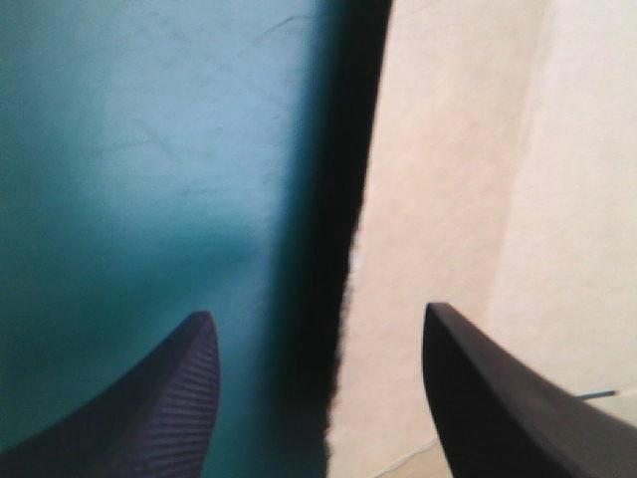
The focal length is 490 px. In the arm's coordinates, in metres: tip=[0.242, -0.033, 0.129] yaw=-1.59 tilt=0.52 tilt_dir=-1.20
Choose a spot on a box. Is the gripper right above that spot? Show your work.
Box: pixel (468, 179)
Going straight down, the gripper lands at: (237, 281)
Offset right in the picture ≈ 0.099 m
Offset up in the picture ≈ 0.029 m
Picture right, in the arm's axes = (cos(yaw), sin(yaw)) = (cos(-1.59), sin(-1.59)) = (-0.019, -1.000)
Picture up, in the arm's axes = (-sin(yaw), cos(yaw)) = (1.000, -0.019)
Move = offset right · picture right + offset up · picture up = 0.099 · (-0.019, -1.000) + 0.029 · (1.000, -0.019) = (0.027, -0.100) m
New position = tip + move = (0.242, -0.033) + (0.027, -0.100) = (0.269, -0.133) m
Length of the move = √(0.027² + (-0.100)²) = 0.104 m
Lined up (within 0.02 m)? 0.104 ≥ 0.02, so no
